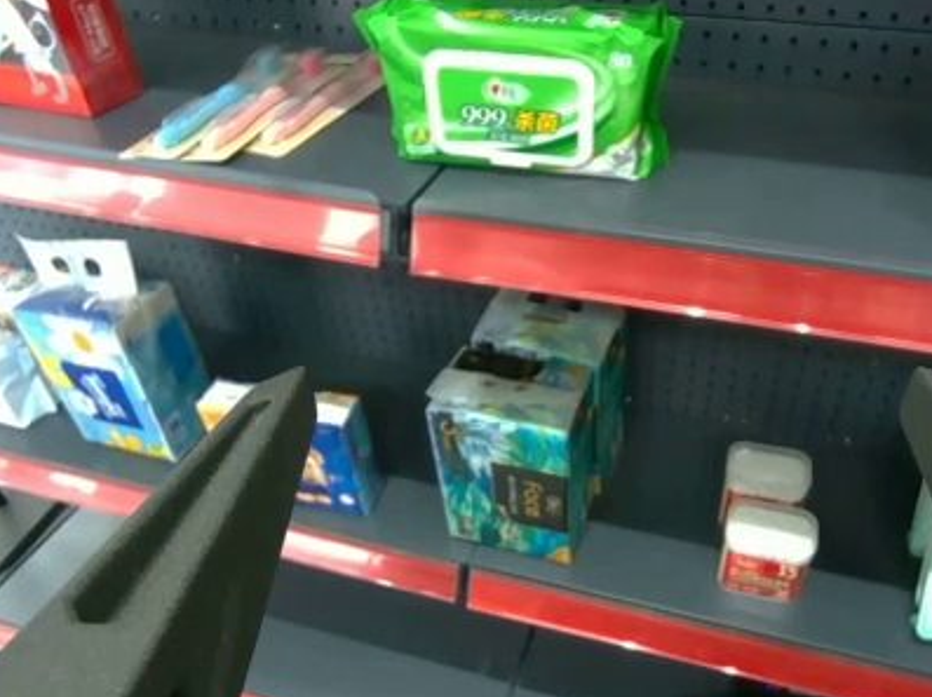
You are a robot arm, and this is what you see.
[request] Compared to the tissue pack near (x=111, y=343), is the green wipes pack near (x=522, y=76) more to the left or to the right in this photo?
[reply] right
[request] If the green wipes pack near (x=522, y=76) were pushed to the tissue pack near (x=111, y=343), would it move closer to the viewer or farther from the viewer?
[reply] farther
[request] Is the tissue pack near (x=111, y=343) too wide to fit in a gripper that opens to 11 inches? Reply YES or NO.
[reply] NO
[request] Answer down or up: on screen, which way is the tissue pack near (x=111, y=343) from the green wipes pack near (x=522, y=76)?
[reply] down
